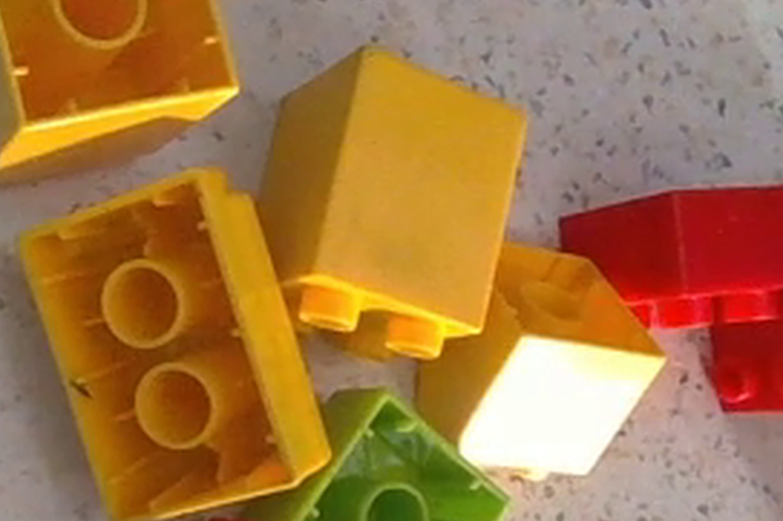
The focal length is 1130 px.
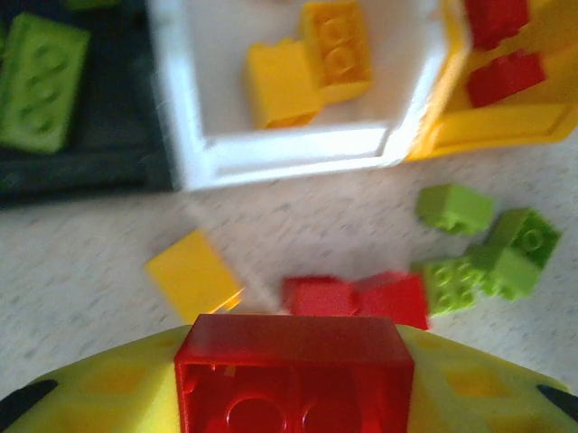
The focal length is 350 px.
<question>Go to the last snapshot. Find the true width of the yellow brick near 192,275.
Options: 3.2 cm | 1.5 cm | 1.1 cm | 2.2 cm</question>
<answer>3.2 cm</answer>
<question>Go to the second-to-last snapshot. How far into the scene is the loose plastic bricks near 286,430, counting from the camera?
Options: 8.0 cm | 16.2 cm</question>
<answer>16.2 cm</answer>
